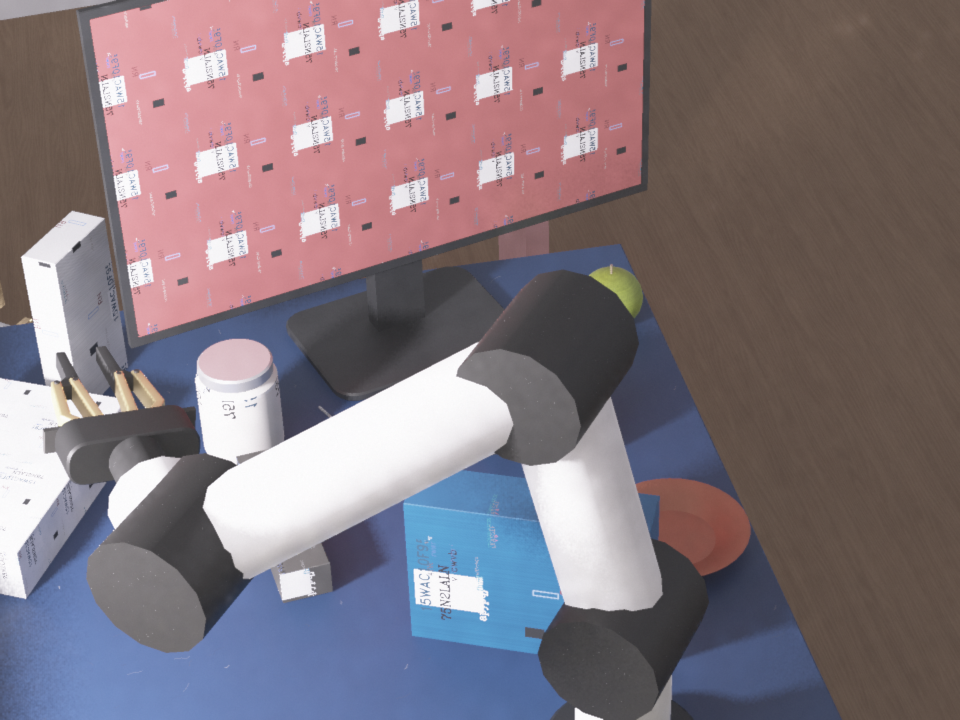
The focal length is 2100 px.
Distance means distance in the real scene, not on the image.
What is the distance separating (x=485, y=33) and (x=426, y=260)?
1.623 meters

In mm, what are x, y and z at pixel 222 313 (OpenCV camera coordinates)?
(-259, -47, 2119)

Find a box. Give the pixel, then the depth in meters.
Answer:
[75,299], 2.091 meters

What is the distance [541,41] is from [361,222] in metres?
0.258

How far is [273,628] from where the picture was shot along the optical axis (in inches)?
74.45

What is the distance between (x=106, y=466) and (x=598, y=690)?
1.368 ft

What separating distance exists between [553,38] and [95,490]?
643 millimetres

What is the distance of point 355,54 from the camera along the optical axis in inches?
79.92

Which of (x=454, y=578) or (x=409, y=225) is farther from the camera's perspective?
(x=409, y=225)

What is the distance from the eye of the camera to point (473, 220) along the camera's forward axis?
2.207 metres

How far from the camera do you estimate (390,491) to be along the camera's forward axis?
4.939ft

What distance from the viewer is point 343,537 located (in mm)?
1989

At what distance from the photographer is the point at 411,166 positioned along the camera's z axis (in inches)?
83.95

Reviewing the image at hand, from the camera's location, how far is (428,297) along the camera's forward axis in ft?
7.512

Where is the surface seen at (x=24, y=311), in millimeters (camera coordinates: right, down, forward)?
(-782, -83, 3611)

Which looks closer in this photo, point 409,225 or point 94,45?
point 94,45

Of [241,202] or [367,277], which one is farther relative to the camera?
[367,277]

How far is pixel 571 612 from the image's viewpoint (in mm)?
1602
